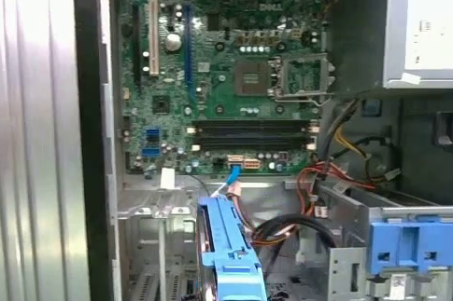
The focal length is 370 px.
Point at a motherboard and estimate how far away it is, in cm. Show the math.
Pixel: (227, 68)
Edges: (121, 73), (331, 73)
Size in pixels = 331 - 121 = 210 px
Real size ≈ 25.9 cm
Distance from the camera = focal length · real size / size in pixels = 370 · 25.9 / 210 = 45.6 cm
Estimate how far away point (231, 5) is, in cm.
44.8
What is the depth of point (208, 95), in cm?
46.0
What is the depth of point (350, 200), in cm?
38.7
